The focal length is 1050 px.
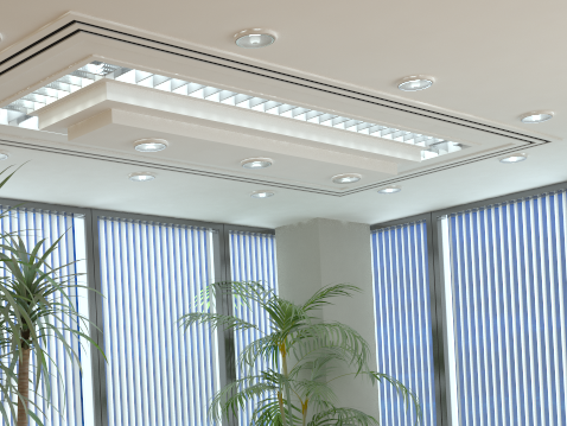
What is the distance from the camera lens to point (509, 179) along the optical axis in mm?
9541

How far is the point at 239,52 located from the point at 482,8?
126cm

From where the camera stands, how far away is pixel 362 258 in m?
11.0

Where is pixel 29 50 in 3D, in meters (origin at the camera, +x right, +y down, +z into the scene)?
(-1.31, -0.83, 5.53)

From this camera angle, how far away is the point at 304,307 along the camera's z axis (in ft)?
32.3

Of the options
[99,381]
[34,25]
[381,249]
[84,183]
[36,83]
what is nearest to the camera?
[34,25]

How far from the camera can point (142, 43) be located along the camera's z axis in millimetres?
5572

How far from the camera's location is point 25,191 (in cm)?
865

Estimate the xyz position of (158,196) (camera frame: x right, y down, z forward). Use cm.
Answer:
(-108, -14, 919)

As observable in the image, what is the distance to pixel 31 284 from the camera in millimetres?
3680

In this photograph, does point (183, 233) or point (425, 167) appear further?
point (183, 233)

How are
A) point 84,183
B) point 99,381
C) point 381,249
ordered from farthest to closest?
point 381,249, point 99,381, point 84,183

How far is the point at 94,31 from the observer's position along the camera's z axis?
5.36 metres

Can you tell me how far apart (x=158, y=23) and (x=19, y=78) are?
1068mm

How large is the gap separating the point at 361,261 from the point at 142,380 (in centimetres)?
272

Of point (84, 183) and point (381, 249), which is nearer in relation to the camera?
point (84, 183)

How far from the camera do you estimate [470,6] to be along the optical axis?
551 cm

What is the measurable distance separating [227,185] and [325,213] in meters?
1.73

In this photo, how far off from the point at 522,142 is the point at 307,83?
7.99 feet

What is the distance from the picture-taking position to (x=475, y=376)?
10.3 m

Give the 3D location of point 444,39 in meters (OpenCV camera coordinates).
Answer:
(0.84, -0.89, 5.94)

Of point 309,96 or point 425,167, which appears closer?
point 309,96

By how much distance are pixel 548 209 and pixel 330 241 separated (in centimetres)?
209
